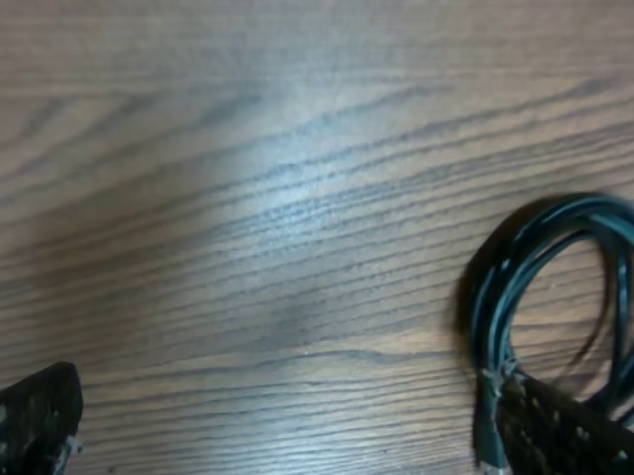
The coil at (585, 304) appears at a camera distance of 24 centimetres.
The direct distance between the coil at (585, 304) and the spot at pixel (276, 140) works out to 19 centimetres.
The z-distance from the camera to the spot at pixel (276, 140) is 20 centimetres.
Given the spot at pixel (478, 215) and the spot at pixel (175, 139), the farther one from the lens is the spot at pixel (478, 215).
